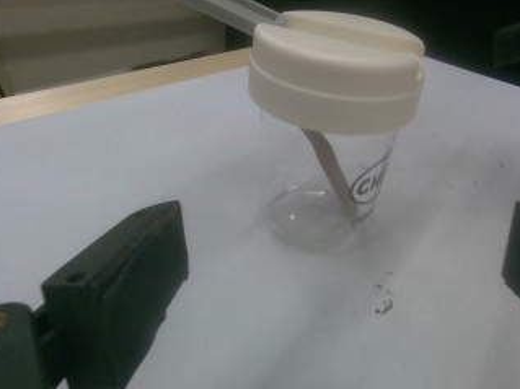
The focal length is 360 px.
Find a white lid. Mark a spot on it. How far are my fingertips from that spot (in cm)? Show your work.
Where the fingertips would meet: at (338, 217), depth ≈ 11.4 cm
White lid: at (334, 75), depth ≈ 13.2 cm
Ahead = object depth − fingertip depth = 13.2 − 11.4 = 1.8 cm
Right of the fingertips ≈ 0.0 cm
Down from the fingertips ≈ -5.2 cm
Total distance = √(ahead² + right² + down²) = √(1.8² + 0.0² + (-5.2)²) = 5.5 cm
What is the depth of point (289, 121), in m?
0.149
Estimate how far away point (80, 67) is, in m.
1.316
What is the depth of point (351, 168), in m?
0.168
